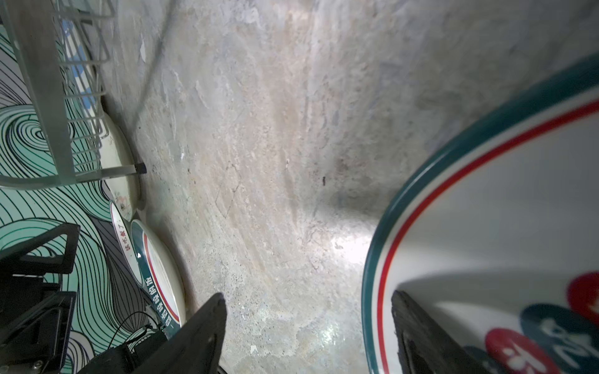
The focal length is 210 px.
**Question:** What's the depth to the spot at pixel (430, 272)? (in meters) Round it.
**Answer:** 0.08 m.

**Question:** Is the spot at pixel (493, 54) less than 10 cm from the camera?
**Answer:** Yes.

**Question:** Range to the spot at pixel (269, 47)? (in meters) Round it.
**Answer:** 0.11 m.

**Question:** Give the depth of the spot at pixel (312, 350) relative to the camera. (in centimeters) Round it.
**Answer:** 15 cm.

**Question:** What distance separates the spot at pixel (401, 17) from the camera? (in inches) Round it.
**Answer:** 3 in.

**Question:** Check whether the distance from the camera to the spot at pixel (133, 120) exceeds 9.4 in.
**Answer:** Yes.

